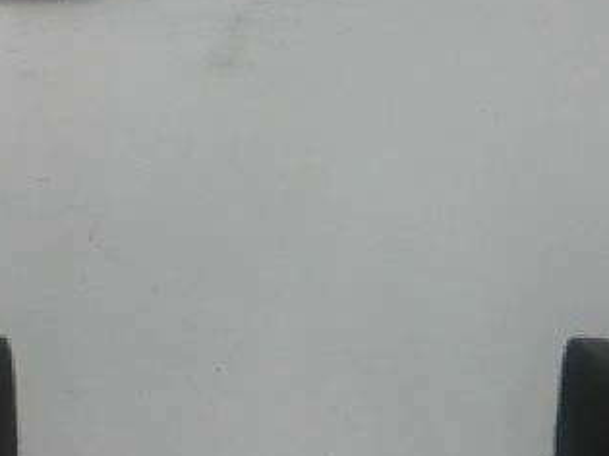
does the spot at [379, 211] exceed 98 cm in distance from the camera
No.
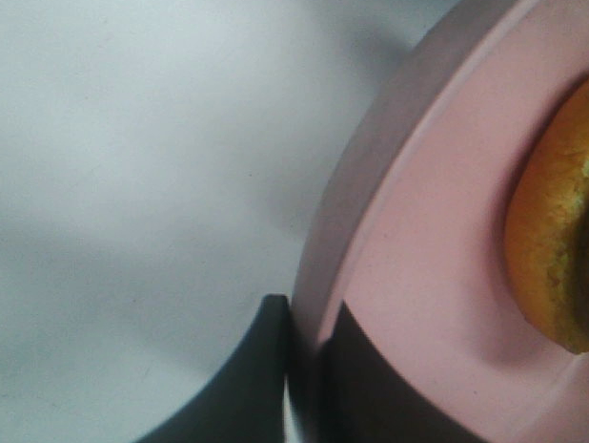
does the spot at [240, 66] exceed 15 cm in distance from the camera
Yes.
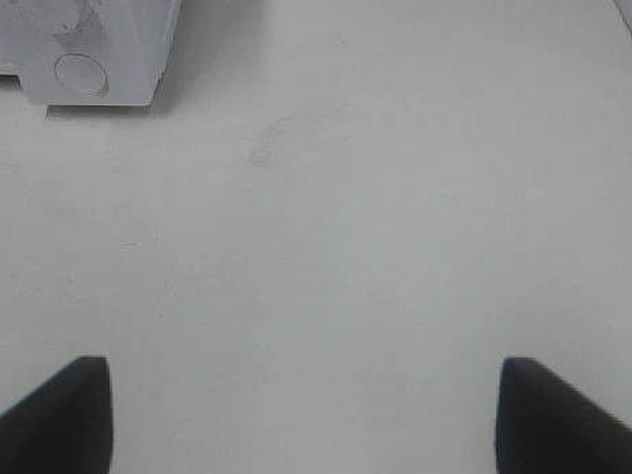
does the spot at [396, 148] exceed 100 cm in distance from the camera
No.
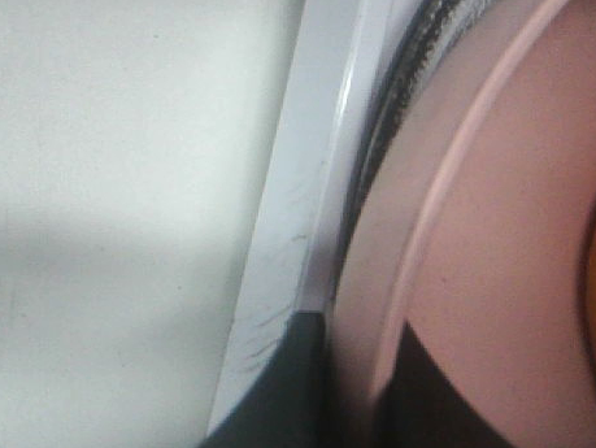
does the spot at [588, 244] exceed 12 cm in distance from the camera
Yes.
